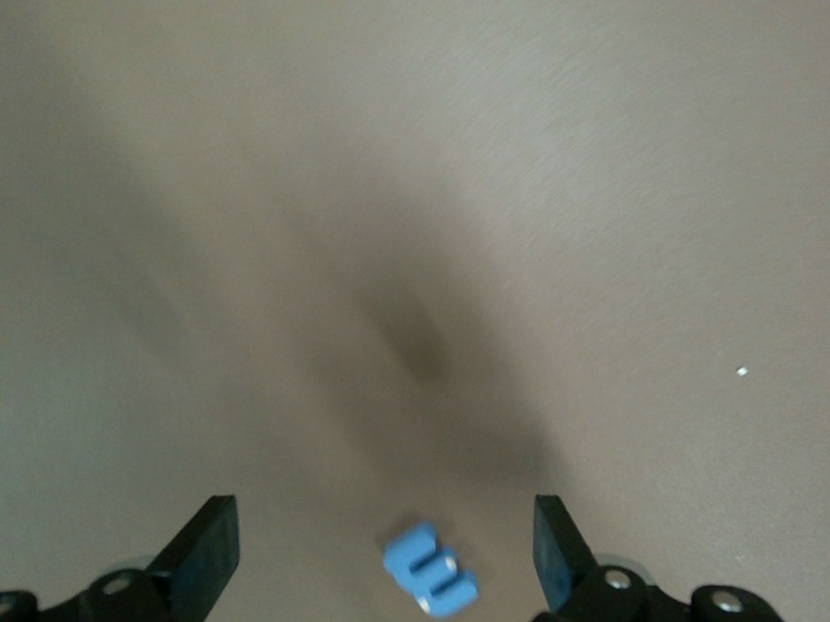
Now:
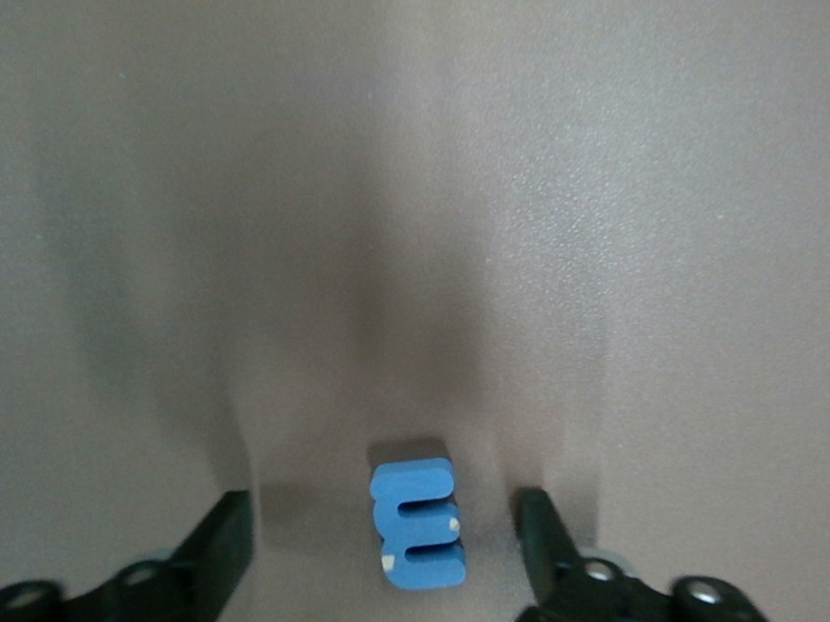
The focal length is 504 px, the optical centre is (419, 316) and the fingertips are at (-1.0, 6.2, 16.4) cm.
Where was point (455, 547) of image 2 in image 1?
[466, 573]
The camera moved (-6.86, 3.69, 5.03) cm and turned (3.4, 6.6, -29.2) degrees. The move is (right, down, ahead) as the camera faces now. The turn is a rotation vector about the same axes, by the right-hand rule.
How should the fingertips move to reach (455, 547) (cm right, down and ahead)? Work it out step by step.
Match in image 1: (466, 573)
Lens distortion: small
Corrected for the turn = (466, 573) rotated by (-3.4, -6.6, 29.2) degrees = (266, 589)
Shift in x = 266 − 455 = -189 px
Pixels from centre = 266 − 419 = -153 px
Depth = (focal length × move right − pixels from centre × move ahead) ÷ shift = (504 × (-6.86) − (-153) × 5.03) ÷ (-189) = (-3457.44 − (-769.59)) ÷ (-189) = -2687.85 ÷ (-189) = 14.2 cm
Right of the camera = (x − centre x) × depth ÷ focal length = (455 − 419) × 14.2 ÷ 504 = 1.0 cm
Down from the camera = (y − centre y) × depth ÷ focal length = (547 − 316) × 14.2 ÷ 504 = 6.5 cm
Offset = (right, down, depth) − fingertips = (1.0, 6.5, 14.2) − (-1.0, 6.2, 16.4) = (2.0, 0.3, -2.2) cm
Between the fingers? maybe
